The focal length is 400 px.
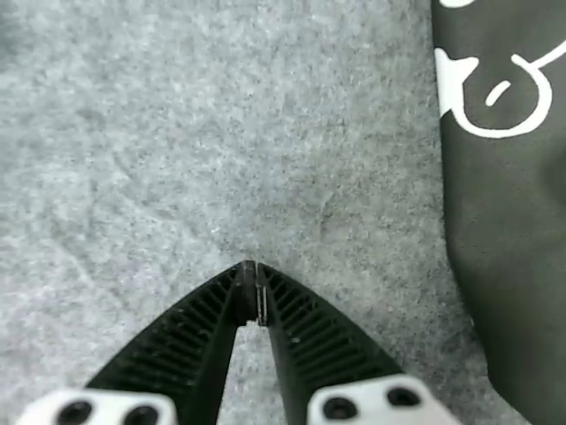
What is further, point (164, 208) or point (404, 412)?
point (164, 208)

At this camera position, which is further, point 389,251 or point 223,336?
point 389,251

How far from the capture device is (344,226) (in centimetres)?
13.6

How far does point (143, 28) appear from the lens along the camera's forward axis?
12.9 centimetres

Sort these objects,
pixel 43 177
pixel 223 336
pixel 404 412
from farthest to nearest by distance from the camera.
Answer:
pixel 43 177 > pixel 223 336 > pixel 404 412

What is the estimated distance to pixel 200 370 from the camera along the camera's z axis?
84 millimetres

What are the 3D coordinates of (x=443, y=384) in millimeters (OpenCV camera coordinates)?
(60, 62, 141)

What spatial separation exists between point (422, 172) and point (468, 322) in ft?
0.18

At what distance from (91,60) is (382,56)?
0.09 meters

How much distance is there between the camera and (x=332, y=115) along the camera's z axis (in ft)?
0.44

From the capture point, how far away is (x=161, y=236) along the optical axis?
13.3 cm

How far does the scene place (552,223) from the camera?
121mm

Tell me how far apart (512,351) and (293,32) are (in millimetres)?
125

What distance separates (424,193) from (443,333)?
0.160 ft

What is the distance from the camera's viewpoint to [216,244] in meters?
0.13

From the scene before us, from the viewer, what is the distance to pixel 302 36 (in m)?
0.13

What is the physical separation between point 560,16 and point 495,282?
0.270ft

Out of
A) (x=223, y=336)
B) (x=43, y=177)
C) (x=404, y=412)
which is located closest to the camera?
(x=404, y=412)

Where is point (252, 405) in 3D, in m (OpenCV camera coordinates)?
(-0.007, 0.068, 0.139)

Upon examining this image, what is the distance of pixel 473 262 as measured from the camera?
13.3 centimetres

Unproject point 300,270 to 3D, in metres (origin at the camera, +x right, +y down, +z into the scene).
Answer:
(0.009, 0.021, 0.136)

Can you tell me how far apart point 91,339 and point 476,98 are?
14.5cm

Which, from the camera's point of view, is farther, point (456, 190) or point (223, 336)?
point (456, 190)
